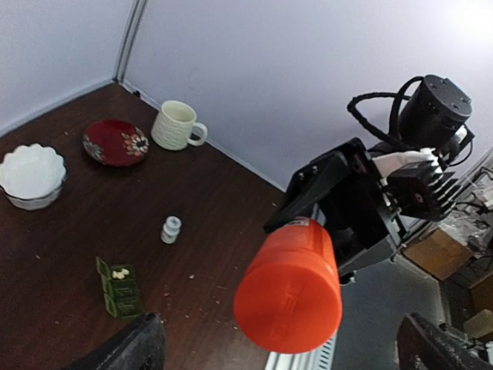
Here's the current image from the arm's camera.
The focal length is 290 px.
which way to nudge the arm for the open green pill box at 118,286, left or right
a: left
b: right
a
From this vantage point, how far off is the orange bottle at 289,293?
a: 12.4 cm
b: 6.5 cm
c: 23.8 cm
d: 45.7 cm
a
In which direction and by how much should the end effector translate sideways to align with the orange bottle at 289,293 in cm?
0.3 cm right
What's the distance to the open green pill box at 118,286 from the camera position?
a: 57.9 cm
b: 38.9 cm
b
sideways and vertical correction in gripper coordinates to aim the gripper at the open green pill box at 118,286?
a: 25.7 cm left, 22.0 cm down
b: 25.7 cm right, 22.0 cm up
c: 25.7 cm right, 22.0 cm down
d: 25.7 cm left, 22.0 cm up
a
